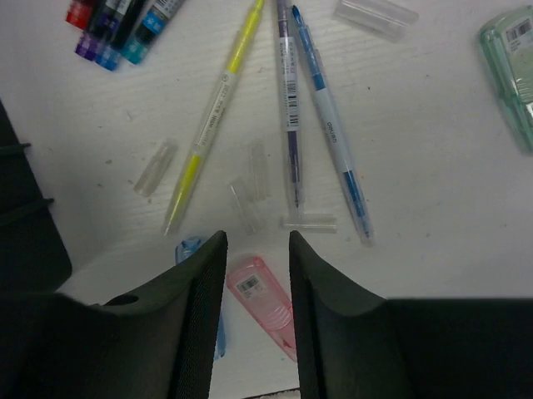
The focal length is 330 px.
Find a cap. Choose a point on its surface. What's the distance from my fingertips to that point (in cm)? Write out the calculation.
Where the fingertips would meet: pixel (253, 255), depth ≈ 14.8 cm
Cap: pixel (134, 51), depth ≈ 16.7 cm
Forward = object depth − fingertip depth = 16.7 − 14.8 = 1.9 cm
Right of the fingertips ≈ -6.3 cm
Down from the fingertips ≈ -10.2 cm
Straight-line distance = √(forward² + right² + down²) = √(1.9² + (-6.3)² + (-10.2)²) = 12.1 cm
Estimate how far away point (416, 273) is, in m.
0.22
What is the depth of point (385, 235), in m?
0.21
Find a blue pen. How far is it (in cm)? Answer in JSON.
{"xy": [330, 118], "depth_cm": 18.2}
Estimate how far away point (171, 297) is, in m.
0.08
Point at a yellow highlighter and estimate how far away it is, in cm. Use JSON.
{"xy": [219, 103], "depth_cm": 17.6}
